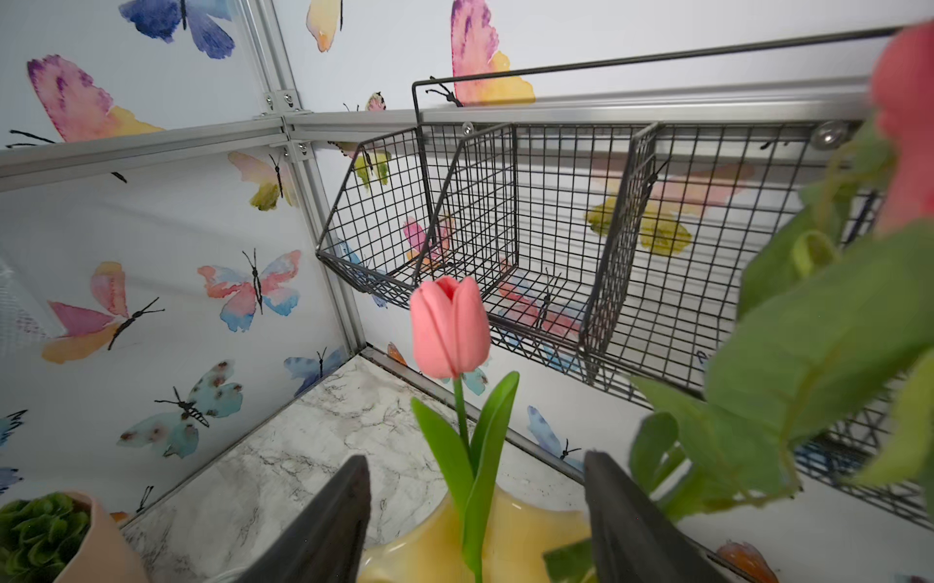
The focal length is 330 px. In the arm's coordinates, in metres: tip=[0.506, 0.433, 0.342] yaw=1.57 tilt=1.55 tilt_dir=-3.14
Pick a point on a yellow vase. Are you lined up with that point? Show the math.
Yellow vase: pixel (521, 535)
Spot straight below the gripper: below the image
Offset right in the image ≈ 0.021 m
Offset up in the image ≈ 0.036 m
Image right, in the arm's axes = (cos(yaw), sin(yaw)) = (cos(1.57), sin(1.57)) = (0.001, 1.000)
Image up, in the arm's axes = (-sin(yaw), cos(yaw)) = (-1.000, 0.001)
Move = offset right × image right + offset up × image up = 0.021 × (0.001, 1.000) + 0.036 × (-1.000, 0.001) = (-0.036, 0.021) m
Goal = tip + move = (0.506, 0.433) + (-0.036, 0.021) = (0.470, 0.454) m
Length of the move = √((-0.036)² + 0.021²) = 0.042 m
Lined up (within 0.02 m)? 0.042 ≥ 0.02, so no
